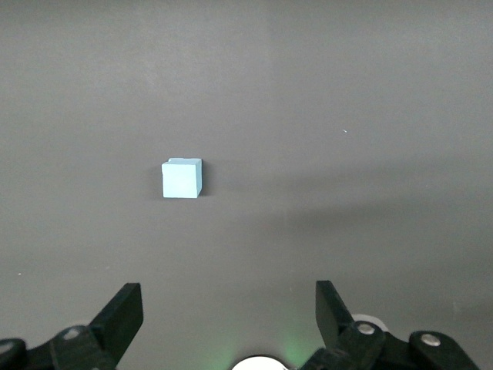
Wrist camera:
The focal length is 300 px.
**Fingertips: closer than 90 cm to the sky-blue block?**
Yep

